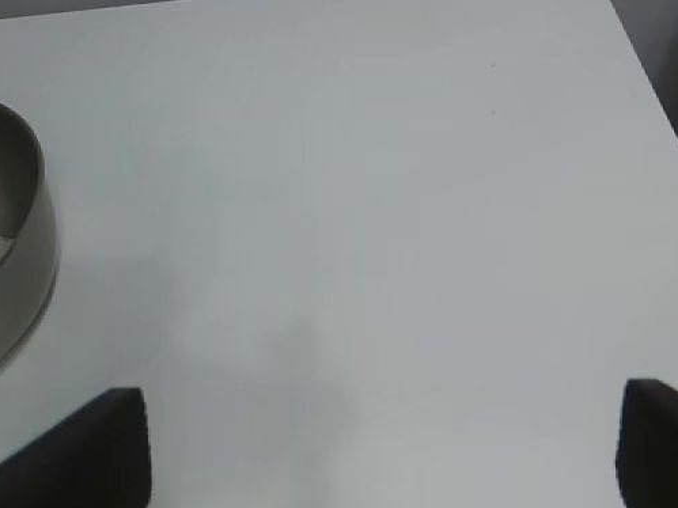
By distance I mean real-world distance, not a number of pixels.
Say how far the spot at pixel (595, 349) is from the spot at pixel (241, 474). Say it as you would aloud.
Twenty centimetres
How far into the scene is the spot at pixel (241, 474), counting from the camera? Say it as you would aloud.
Thirty-five centimetres
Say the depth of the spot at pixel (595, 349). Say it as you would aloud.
Thirty-eight centimetres
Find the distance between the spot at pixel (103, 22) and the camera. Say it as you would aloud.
Sixty-three centimetres
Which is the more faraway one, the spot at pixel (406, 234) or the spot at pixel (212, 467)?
The spot at pixel (406, 234)
